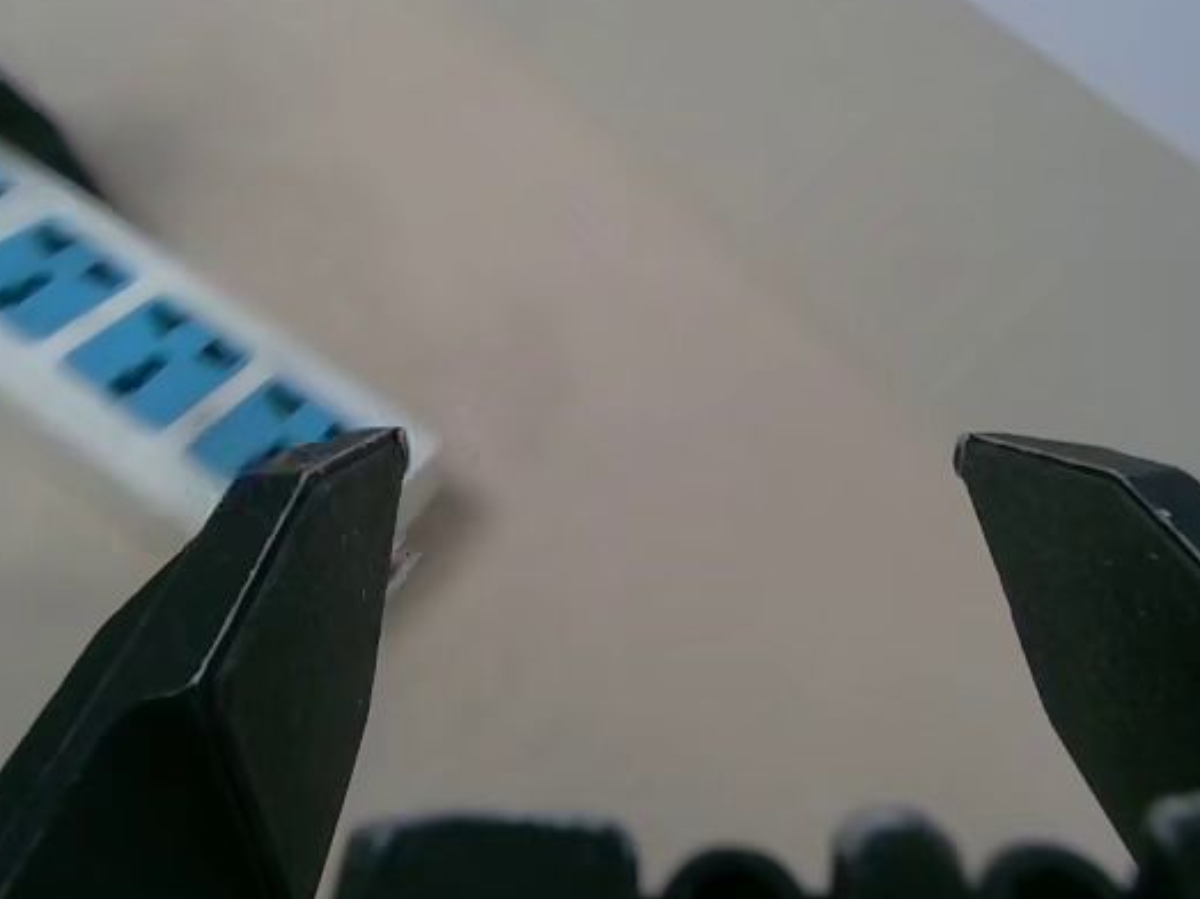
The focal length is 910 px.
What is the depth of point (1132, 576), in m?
0.07
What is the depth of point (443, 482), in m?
0.27
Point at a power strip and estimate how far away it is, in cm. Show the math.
Position in the image: (37, 306)
Endpoints: (73, 458), (195, 277)
Size in pixels = √((195 − 73)² + (458 − 277)²) = 218 px
Real size ≈ 5.8 cm
Depth = focal length × real size ÷ size in pixels = 910 × 5.8 ÷ 218 = 24.2 cm
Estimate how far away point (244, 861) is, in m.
0.06
